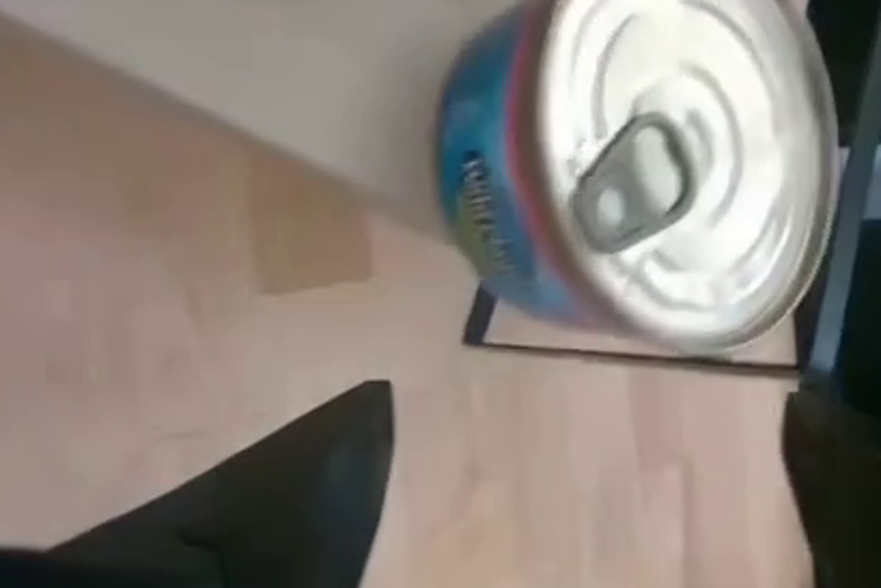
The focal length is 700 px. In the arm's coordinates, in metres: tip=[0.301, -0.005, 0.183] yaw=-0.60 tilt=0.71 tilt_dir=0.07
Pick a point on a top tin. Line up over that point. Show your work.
Top tin: at (731, 138)
Going straight down, the gripper lands at: (277, 364)
Error right in the picture ~ 0.038 m
Error up in the picture ~ 0.052 m
Picture right, in the arm's axes = (cos(yaw), sin(yaw)) = (cos(-0.60), sin(-0.60)) = (0.825, -0.565)
Picture up, in the arm's axes = (-sin(yaw), cos(yaw)) = (0.565, 0.825)
Move = error right * picture right + error up * picture up = 0.038 * (0.825, -0.565) + 0.052 * (0.565, 0.825) = (0.061, 0.021) m
New position = tip + move = (0.301, -0.005) + (0.061, 0.021) = (0.362, 0.016) m
Distance to move = sqrt(0.061**2 + 0.021**2) = 0.065 m
Already lined up (within 0.02 m)? 0.065 >= 0.02, so no
